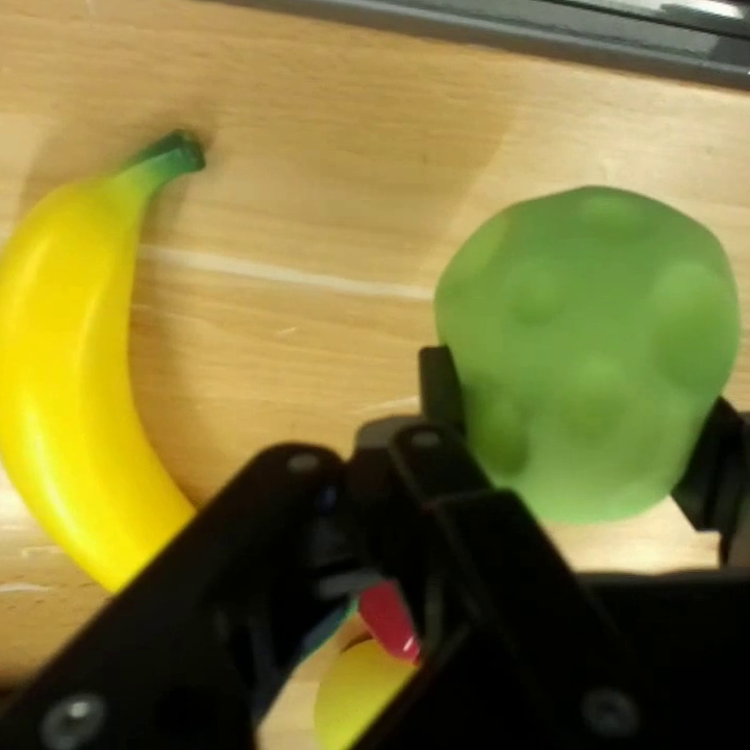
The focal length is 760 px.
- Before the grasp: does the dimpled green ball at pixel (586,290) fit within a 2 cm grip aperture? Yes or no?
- No
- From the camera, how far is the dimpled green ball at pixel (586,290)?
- Approx. 13.3 cm
